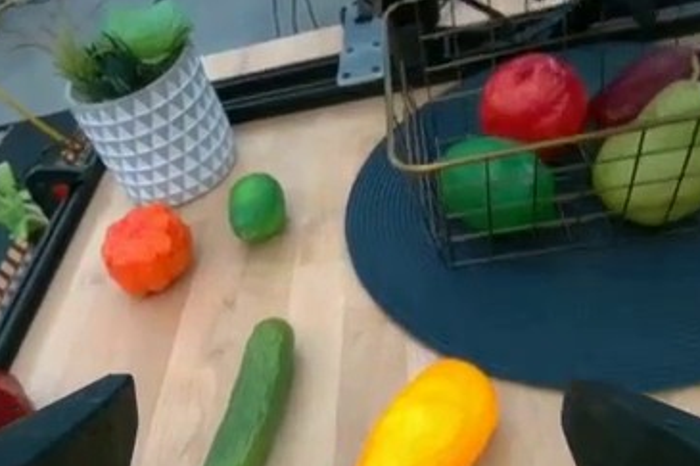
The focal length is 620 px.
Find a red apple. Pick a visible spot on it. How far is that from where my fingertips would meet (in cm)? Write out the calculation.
Where the fingertips would meet: pixel (357, 410), depth ≈ 11.0 cm
Red apple: pixel (532, 93), depth ≈ 45.4 cm
Forward = object depth - fingertip depth = 45.4 - 11.0 = 34.4 cm
Right of the fingertips ≈ 16.0 cm
Down from the fingertips ≈ -17.2 cm
Total distance = √(forward² + right² + down²) = √(34.4² + 16.0² + (-17.2)²) = 41.7 cm
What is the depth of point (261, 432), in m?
0.39
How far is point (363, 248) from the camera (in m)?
0.51
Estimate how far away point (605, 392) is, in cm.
9.9
